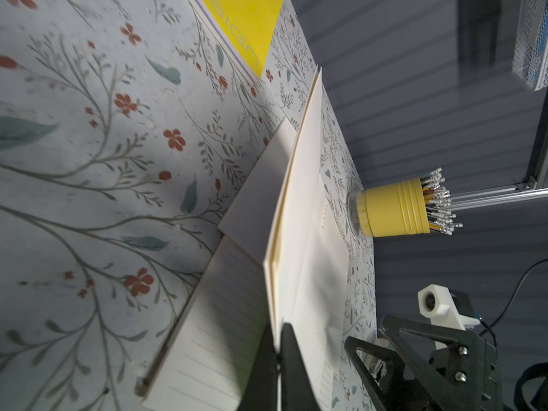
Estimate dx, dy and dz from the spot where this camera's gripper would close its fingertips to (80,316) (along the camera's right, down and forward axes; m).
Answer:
(-0.095, 0.000, 0.018)

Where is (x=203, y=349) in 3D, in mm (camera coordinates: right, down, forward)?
(-50, 96, 165)

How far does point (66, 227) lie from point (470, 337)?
289 mm

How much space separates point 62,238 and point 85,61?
0.094 meters

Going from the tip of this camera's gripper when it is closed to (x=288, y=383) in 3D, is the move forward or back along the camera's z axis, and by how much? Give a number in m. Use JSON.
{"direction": "back", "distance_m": 0.030}

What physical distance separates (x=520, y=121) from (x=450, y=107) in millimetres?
163

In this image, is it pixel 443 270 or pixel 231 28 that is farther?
pixel 443 270

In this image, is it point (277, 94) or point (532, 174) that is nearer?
point (277, 94)

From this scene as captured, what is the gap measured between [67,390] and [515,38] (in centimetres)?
76.0

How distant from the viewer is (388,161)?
713mm

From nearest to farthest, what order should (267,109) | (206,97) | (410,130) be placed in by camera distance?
(206,97) → (267,109) → (410,130)

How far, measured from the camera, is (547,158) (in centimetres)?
56.0

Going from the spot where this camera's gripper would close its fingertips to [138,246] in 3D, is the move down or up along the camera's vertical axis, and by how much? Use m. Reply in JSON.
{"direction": "up", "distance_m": 0.027}

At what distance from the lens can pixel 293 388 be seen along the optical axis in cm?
6.4

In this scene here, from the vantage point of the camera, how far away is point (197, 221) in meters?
0.179

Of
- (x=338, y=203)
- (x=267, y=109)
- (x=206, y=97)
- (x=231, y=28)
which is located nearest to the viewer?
(x=206, y=97)

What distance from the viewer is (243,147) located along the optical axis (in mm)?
243

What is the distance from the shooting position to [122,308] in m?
0.128

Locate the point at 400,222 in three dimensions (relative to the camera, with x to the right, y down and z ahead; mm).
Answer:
(266, 34, 480)

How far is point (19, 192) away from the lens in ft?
0.337

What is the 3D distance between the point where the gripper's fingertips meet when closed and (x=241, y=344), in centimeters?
12.0

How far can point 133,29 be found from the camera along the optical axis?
0.522 ft

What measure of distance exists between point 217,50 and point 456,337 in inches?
12.86

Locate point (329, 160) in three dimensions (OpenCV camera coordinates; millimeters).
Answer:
(120, -91, 493)

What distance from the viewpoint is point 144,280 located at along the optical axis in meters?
0.140

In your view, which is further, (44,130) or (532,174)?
(532,174)

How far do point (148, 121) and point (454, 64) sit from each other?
24.73 inches
